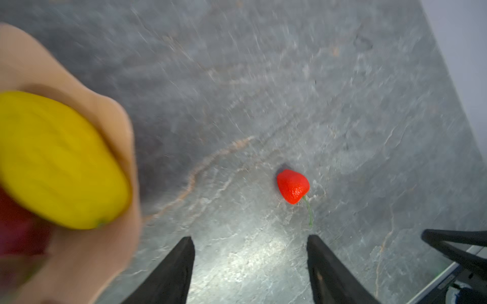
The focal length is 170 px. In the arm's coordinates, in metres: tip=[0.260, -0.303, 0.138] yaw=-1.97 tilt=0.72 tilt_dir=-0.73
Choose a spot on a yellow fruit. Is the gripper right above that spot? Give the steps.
Yellow fruit: at (61, 174)
Where the gripper would land: (215, 215)
Error right in the image ≈ -0.117 m
Error up in the image ≈ 0.040 m
Image right, in the arm's axes = (cos(yaw), sin(yaw)) = (cos(-1.97), sin(-1.97)) = (-0.389, -0.921)
Image up, in the arm's axes = (-sin(yaw), cos(yaw)) = (0.921, -0.389)
Move = error right × image right + error up × image up = -0.117 × (-0.389, -0.921) + 0.040 × (0.921, -0.389) = (0.082, 0.092) m
Goal = tip + move = (0.260, -0.303) + (0.082, 0.092) = (0.342, -0.211) m
Distance to move = √(0.082² + 0.092²) = 0.123 m
Lined up (within 0.02 m)? 0.123 ≥ 0.02, so no
